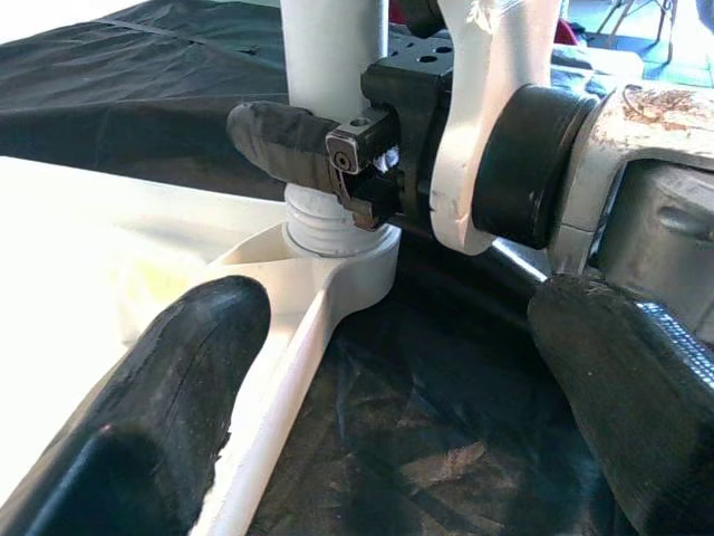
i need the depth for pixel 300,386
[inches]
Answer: Its depth is about 6.2 in.
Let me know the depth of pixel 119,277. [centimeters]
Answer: Depth: 20.0 cm.
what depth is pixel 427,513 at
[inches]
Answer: Estimated at 5.3 in.
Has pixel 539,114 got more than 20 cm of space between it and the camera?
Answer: Nope
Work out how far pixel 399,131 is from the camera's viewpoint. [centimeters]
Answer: Around 13.1 cm.
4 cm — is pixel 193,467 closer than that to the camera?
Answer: Nope
